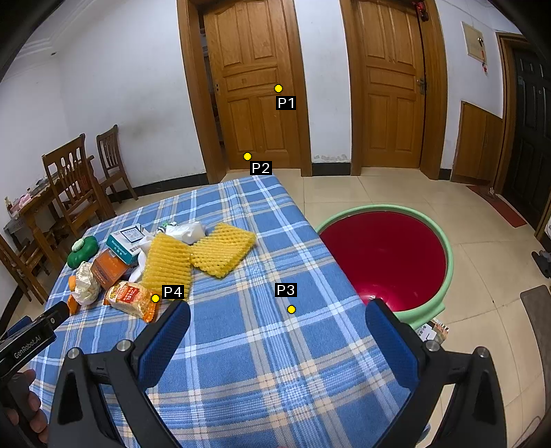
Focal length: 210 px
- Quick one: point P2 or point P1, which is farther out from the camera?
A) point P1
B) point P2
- B
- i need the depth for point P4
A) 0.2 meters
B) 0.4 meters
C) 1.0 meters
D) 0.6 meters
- A
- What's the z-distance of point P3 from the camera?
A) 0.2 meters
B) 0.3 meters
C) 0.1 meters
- A
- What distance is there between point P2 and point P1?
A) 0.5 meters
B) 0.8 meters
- B
